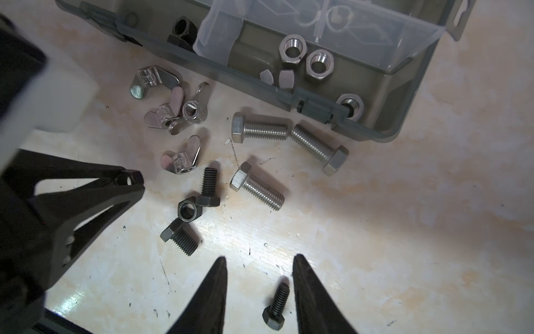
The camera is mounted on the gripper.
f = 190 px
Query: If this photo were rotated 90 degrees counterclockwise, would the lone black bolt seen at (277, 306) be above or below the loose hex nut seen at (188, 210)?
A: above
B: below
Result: A: above
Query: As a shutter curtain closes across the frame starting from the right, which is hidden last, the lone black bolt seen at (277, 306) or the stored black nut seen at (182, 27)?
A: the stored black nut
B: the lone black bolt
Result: A: the stored black nut
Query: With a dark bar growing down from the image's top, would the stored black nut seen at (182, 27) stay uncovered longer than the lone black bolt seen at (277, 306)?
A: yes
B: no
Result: B: no
